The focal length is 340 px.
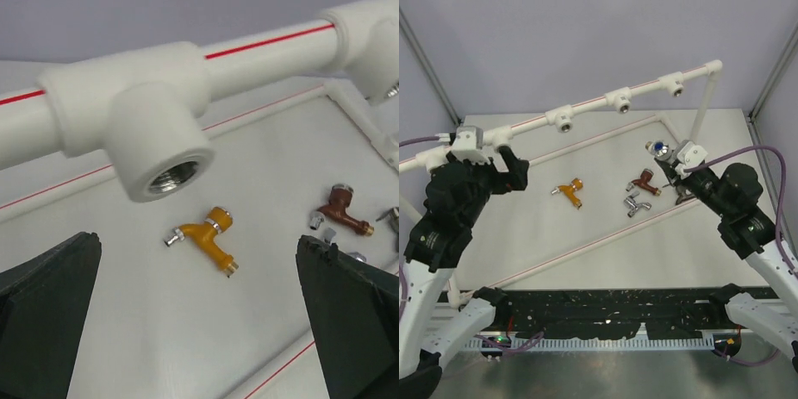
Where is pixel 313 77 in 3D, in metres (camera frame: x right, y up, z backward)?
(0.264, 0.284, -0.778)

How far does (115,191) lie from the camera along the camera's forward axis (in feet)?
1.77

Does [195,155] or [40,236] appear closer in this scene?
[195,155]

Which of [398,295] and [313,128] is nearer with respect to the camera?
[398,295]

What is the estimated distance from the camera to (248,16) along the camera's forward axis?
62.2cm

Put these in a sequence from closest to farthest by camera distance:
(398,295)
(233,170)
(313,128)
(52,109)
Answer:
(398,295) → (52,109) → (233,170) → (313,128)

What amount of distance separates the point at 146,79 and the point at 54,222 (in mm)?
427

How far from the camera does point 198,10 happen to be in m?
0.59

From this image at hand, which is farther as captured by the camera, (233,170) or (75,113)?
(233,170)

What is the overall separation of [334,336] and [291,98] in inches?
26.70

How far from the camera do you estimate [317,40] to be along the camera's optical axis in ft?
0.57

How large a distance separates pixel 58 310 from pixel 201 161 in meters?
0.07

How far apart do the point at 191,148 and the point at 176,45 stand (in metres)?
0.05

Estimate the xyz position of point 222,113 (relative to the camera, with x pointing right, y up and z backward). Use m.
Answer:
(0.046, 0.170, -0.667)

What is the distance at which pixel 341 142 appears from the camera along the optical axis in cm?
69.7

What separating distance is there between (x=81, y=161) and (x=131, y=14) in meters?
0.27

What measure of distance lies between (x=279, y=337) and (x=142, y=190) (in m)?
0.43

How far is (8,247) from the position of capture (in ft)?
1.54

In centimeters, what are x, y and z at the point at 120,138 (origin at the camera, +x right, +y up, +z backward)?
(-2.8, 2.1, -11.9)

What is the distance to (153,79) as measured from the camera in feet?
0.41

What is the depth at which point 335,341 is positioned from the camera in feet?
0.35

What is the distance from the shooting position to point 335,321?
4.23 inches

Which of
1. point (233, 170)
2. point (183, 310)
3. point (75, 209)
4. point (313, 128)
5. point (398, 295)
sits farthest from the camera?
point (313, 128)
